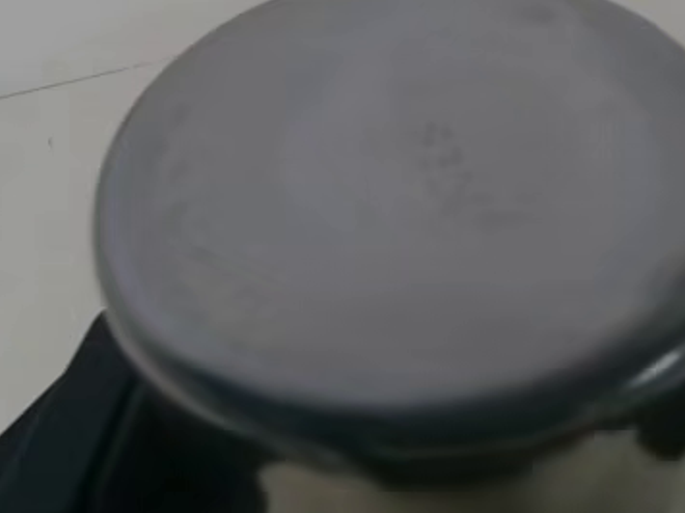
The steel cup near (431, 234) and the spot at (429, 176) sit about 5 mm from each other.
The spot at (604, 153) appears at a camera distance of 60 mm.
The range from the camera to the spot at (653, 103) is 62 mm.
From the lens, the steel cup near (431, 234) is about 58 mm away.
